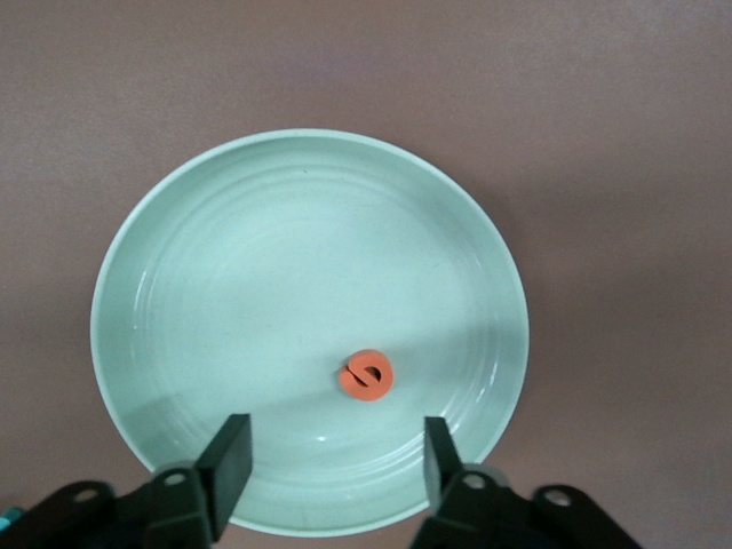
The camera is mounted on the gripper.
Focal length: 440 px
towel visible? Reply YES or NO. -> NO
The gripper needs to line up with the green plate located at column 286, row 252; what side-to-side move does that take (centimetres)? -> Left 2.8 centimeters
